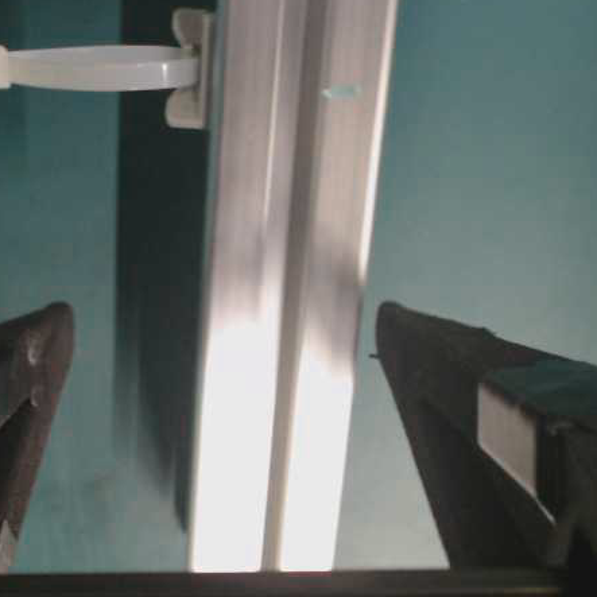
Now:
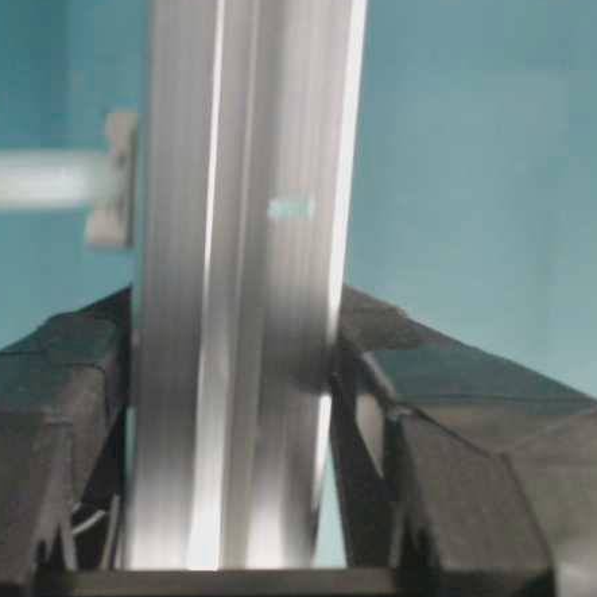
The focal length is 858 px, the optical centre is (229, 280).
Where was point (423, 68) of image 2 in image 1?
out of view
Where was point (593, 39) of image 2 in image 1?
out of view
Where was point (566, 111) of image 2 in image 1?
out of view
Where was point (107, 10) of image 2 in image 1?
out of view
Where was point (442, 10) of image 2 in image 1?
out of view
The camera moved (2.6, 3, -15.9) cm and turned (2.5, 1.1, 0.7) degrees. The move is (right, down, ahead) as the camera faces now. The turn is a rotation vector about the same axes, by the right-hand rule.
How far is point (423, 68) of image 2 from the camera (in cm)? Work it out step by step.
Match in image 1: out of view, so can't triangulate
Depth by eye ~ 35.2 cm
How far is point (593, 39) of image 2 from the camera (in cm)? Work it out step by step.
Match in image 1: out of view, so can't triangulate
Depth by eye ~ 34.3 cm
